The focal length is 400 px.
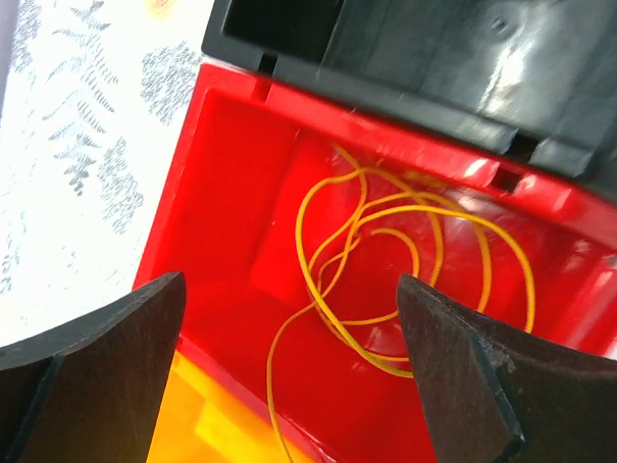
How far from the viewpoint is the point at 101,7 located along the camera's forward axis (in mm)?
300

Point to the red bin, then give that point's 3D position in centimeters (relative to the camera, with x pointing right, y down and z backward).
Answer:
(232,191), at (-3.8, -2.0, -19.8)

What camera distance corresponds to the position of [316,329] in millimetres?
218

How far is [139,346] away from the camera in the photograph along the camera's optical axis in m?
0.104

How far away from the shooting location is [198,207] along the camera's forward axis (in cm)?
18.5

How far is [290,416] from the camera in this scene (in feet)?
0.488

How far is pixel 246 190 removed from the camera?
0.207 m

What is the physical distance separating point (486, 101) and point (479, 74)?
0.013m

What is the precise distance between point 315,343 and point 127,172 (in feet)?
0.639

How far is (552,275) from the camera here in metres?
0.162

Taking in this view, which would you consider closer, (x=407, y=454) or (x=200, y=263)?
(x=407, y=454)

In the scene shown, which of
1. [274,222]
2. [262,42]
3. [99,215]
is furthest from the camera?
[99,215]

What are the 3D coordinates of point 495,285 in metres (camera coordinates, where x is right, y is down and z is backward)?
(0.085, 0.024, -0.183)

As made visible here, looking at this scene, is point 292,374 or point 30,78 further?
point 30,78

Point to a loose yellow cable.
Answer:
[416,256]

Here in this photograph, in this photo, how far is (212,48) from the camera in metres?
0.155

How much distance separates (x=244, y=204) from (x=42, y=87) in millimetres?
263

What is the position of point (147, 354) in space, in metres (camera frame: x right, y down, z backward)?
(-0.045, 0.035, -0.110)

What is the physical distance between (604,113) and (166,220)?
0.609ft
